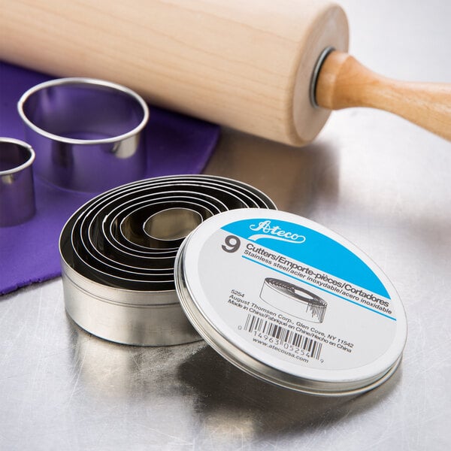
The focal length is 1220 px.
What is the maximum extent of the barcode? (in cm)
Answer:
~3.6 centimeters.
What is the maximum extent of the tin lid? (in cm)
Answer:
~11.3 centimeters.
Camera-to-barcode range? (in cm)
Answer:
~54.9 centimeters.
